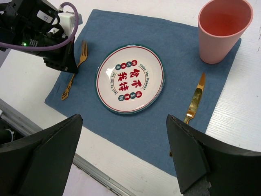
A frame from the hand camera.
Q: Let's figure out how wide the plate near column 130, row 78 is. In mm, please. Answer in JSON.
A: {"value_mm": 192}
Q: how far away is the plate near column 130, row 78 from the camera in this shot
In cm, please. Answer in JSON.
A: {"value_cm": 44.8}
